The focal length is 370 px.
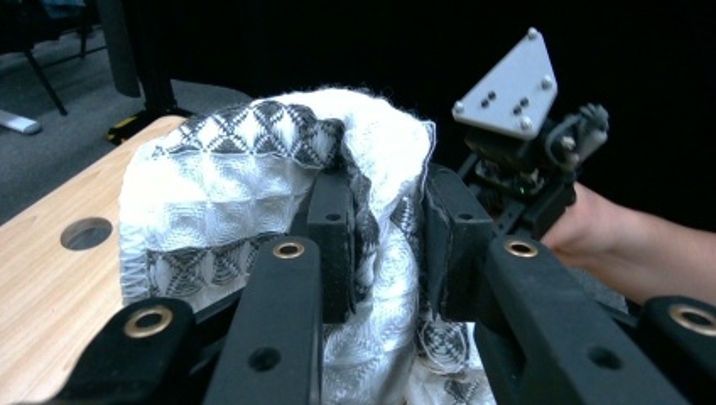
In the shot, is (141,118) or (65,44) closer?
(141,118)

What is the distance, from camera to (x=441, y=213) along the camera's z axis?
0.083m

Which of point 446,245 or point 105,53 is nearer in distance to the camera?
point 446,245

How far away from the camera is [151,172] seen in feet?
0.299

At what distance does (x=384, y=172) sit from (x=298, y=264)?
34mm

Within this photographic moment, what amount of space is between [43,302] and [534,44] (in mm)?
457

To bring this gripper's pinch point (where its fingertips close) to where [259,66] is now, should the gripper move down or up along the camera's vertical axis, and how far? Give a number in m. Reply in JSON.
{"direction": "up", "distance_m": 0.441}

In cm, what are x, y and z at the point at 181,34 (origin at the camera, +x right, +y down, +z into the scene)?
(-65.2, -62.4, 134.7)

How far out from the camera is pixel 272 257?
7.0 centimetres

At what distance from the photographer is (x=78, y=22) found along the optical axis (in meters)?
1.774

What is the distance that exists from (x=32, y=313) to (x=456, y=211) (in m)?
0.423

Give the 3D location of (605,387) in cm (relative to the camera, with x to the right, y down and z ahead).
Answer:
(3.1, 2.3, 4.5)

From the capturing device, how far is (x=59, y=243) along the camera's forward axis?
393 mm

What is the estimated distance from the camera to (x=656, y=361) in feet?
0.193

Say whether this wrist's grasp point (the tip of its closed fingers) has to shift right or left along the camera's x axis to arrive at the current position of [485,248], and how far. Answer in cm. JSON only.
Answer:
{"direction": "right", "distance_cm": 2.3}

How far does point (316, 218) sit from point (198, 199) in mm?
34

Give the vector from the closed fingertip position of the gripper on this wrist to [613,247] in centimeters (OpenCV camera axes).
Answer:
(18.5, 3.8, 16.2)

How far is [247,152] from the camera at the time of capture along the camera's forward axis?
0.296 feet

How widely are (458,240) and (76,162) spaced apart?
1.695 meters

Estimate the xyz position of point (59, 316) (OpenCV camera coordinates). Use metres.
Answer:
(-0.276, 0.105, 0.338)

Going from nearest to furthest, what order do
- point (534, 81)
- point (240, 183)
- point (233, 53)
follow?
1. point (240, 183)
2. point (534, 81)
3. point (233, 53)

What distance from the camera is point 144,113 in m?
1.612

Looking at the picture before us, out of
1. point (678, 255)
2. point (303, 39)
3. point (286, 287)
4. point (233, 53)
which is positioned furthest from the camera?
point (233, 53)

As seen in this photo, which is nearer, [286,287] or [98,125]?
[286,287]

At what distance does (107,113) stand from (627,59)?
73.67 inches

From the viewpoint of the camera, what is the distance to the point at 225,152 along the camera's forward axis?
0.298ft

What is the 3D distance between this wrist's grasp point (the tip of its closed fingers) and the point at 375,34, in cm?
79.2
